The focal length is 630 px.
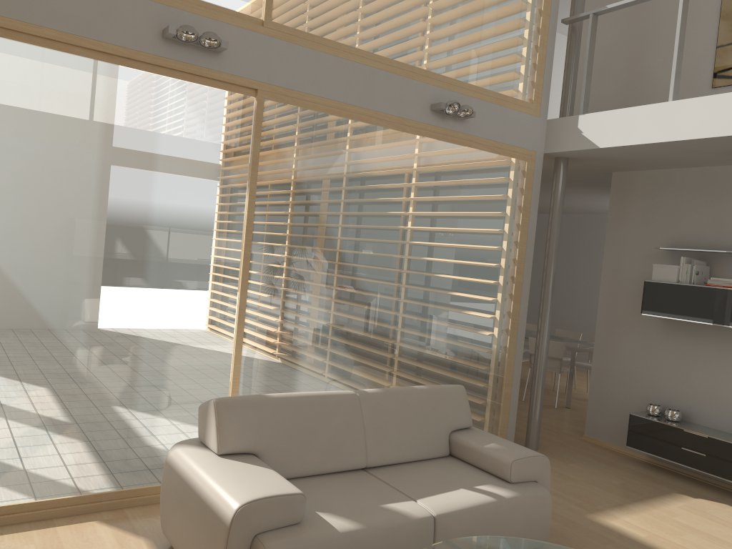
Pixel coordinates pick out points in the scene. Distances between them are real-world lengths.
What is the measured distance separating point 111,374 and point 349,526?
1750 millimetres

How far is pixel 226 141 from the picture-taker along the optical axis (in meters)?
4.02

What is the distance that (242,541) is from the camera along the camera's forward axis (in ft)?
8.83

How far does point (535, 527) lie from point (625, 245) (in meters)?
3.48

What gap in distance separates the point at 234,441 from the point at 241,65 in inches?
90.9

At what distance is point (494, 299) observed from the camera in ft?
17.9

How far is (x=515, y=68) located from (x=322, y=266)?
8.16 ft

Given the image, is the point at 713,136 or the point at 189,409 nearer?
the point at 189,409

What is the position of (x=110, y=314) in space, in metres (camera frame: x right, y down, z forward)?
(-1.49, 0.23, 3.71)

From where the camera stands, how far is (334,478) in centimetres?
345

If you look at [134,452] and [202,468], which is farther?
[134,452]

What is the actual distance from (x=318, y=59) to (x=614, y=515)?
12.4 ft

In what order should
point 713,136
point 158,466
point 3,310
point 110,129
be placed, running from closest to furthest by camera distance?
point 3,310, point 110,129, point 158,466, point 713,136

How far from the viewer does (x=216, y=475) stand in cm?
297

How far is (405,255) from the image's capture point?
488cm

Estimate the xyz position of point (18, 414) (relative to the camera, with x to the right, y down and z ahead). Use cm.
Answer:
(-191, 77, 348)

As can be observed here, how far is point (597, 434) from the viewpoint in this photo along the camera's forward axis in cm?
629

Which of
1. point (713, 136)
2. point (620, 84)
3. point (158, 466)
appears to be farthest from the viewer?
point (620, 84)

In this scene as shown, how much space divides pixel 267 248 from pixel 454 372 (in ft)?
6.56

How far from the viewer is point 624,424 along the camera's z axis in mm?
6059

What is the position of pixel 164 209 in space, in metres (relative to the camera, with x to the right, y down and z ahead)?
(-1.22, -0.39, 3.84)

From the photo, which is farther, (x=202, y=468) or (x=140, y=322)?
(x=140, y=322)

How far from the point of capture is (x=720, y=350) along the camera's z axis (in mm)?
5375
